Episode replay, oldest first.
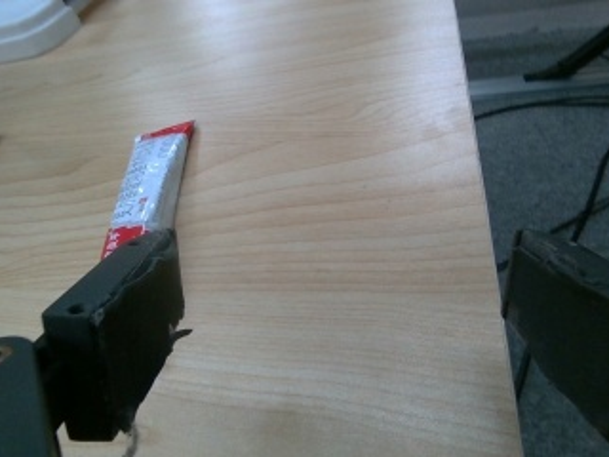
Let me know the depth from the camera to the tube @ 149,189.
0.175 meters

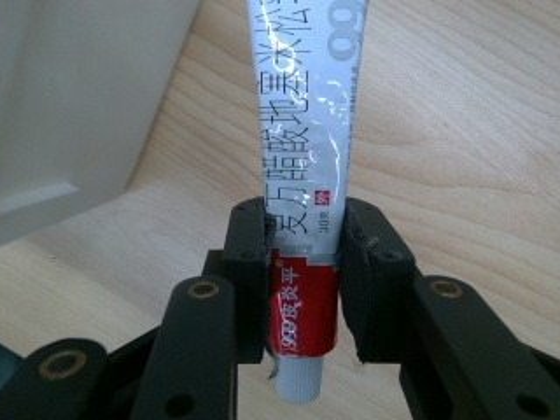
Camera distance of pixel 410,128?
0.193 meters

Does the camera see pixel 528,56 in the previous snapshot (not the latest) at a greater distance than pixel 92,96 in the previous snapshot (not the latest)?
yes

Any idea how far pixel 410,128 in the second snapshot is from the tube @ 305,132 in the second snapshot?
0.123 meters

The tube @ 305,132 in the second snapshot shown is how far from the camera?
0.088 meters

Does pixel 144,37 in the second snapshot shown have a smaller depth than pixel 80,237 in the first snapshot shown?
yes

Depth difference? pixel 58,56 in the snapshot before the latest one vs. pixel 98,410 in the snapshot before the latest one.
0.284 meters

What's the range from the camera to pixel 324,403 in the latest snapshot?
0.232 meters

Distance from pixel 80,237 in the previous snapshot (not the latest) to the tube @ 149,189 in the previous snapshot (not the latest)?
0.046 meters

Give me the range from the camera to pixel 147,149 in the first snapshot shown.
0.204 meters

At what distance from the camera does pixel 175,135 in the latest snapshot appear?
0.205 meters

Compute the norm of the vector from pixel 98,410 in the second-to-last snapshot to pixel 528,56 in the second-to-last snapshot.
1.603 meters

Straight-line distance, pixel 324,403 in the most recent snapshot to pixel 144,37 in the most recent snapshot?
0.221 meters

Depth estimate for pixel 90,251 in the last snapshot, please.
0.226 meters

